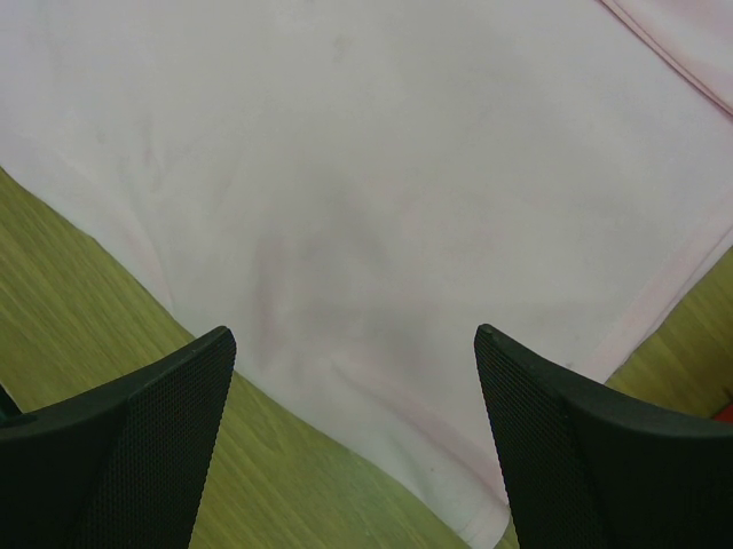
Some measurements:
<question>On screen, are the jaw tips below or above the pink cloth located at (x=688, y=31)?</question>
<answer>below</answer>
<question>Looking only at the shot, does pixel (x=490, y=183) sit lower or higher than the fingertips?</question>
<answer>higher</answer>
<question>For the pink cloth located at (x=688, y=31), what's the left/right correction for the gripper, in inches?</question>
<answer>7.0 right</answer>
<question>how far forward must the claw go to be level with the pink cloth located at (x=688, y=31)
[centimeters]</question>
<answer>17.0</answer>
